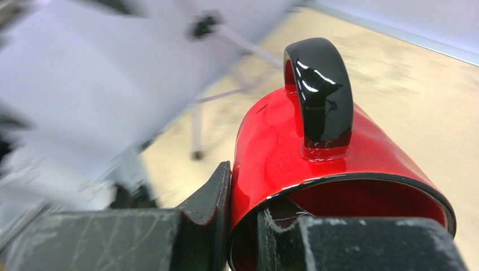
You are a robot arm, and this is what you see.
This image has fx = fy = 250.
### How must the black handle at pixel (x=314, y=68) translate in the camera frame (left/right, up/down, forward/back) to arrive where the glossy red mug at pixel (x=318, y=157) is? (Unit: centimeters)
right by 0.2, down by 3.0, forward by 0.4

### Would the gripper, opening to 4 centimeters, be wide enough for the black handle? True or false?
true

